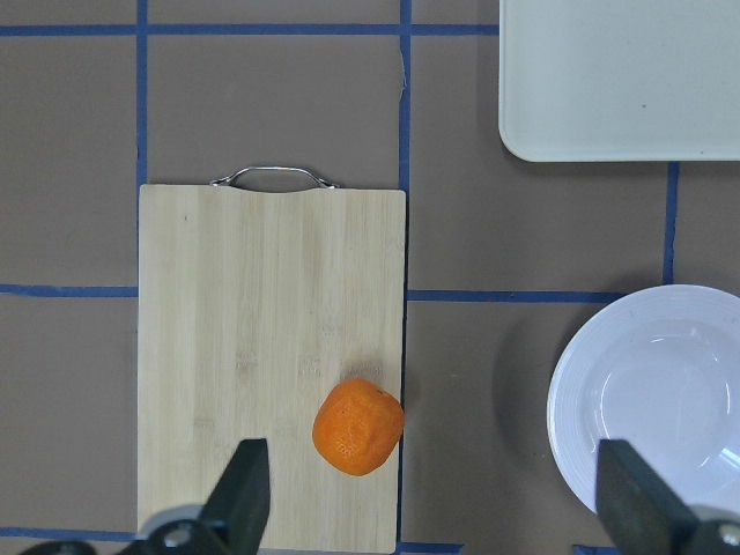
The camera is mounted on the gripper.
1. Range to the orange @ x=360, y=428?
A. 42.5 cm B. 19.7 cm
A
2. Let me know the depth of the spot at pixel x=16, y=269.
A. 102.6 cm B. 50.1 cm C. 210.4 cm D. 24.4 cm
B
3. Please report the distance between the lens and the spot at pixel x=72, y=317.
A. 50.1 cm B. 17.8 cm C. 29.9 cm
A
